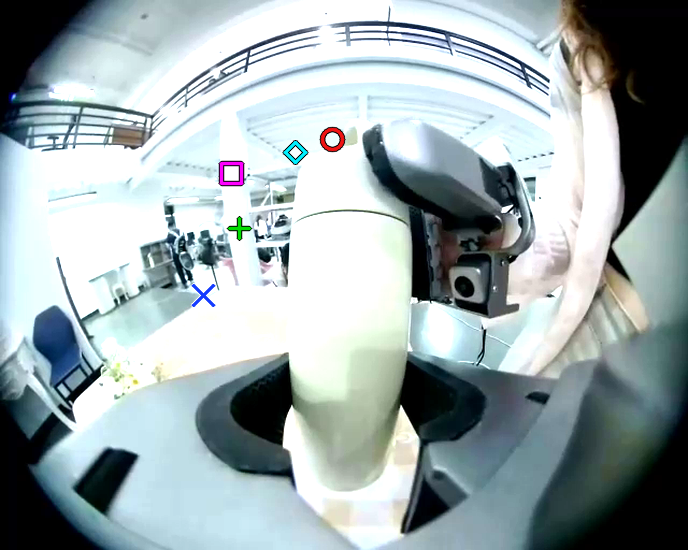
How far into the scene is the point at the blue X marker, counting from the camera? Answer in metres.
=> 2.30m.
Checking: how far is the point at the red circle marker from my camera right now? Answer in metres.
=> 2.70m.
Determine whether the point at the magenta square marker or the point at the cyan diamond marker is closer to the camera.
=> The point at the magenta square marker.
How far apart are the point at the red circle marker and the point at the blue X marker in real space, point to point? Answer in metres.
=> 3.83m.
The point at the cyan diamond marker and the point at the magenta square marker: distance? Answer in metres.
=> 2.40m.
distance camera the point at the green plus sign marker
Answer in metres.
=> 1.67m.
